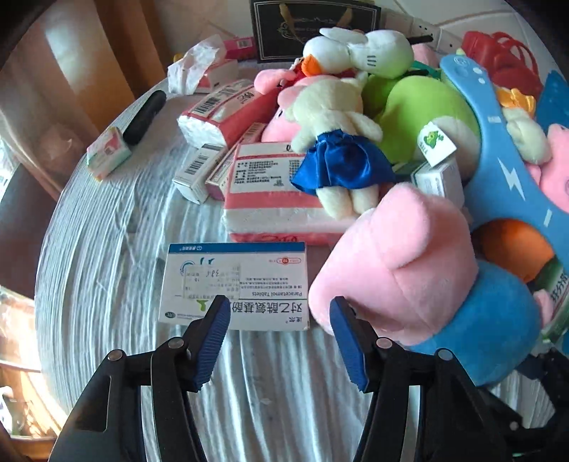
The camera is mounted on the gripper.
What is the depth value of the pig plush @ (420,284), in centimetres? 8.2 centimetres or so.
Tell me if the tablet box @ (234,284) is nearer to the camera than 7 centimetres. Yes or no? No.
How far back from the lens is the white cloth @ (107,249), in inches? Its depth is about 8.1 inches.
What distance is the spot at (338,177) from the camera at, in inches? I'd estimate 4.9 inches.
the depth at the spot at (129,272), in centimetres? The camera is 19.0 centimetres from the spot at (129,272).
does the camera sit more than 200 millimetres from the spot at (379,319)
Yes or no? No.
